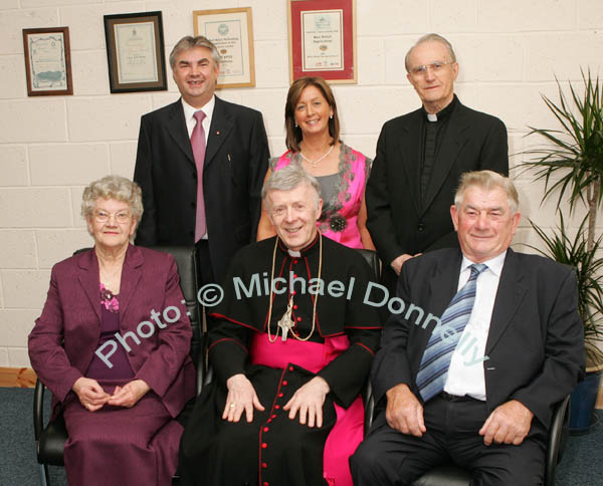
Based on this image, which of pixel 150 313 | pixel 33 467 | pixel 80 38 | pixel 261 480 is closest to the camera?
pixel 261 480

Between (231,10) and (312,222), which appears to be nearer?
(312,222)

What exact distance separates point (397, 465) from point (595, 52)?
2.25m

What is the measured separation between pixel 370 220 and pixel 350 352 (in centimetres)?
66

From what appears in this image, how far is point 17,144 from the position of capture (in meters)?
3.38

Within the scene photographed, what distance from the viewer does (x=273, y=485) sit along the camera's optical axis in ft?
5.90

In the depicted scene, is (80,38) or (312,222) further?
(80,38)

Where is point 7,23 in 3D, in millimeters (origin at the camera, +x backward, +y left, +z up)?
(-3273, 1652, 1234)

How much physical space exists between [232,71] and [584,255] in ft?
6.51

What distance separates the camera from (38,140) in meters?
3.36

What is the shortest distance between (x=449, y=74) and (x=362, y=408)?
1.34 meters

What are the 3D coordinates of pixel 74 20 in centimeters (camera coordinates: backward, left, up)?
(-321, 125, 123)

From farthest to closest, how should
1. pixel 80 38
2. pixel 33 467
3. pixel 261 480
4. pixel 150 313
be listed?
pixel 80 38 → pixel 33 467 → pixel 150 313 → pixel 261 480

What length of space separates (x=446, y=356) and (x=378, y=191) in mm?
827

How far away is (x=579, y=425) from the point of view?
2.82 meters

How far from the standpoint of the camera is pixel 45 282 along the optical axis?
11.5ft

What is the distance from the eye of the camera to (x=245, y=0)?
9.96 ft

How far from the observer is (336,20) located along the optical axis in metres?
2.98

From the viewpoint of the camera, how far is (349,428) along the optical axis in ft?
6.33

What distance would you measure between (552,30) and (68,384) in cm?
269

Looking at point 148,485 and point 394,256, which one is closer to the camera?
point 148,485

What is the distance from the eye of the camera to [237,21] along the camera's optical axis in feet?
10.0

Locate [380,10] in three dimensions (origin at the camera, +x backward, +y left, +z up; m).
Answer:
(-2.95, -0.40, 1.18)
